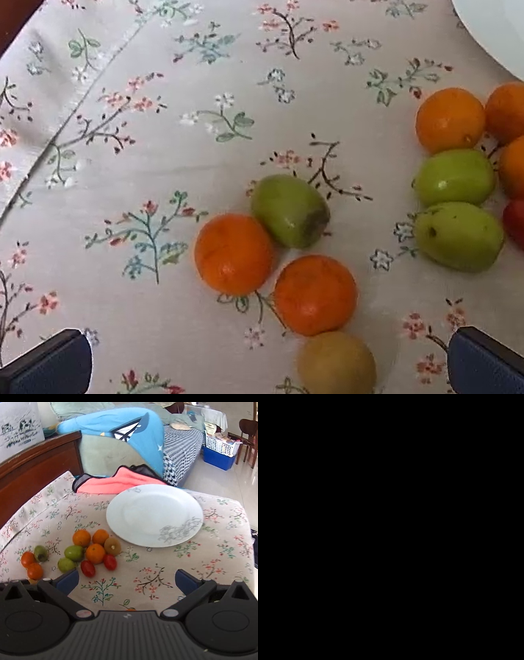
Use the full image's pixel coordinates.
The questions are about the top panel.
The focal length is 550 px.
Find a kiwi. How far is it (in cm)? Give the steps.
Position in the image: (337, 371)
Edges: (300, 381), (375, 361)
Size in pixels = sqrt((375 - 300)**2 + (381 - 361)**2) = 78 px
Actual size ~ 2.8 cm
Distance = focal length * actual size / size in pixels = 550 * 2.8 / 78 = 19.7 cm
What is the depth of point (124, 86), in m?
0.308
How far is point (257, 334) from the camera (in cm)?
21.7
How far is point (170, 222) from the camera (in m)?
0.250
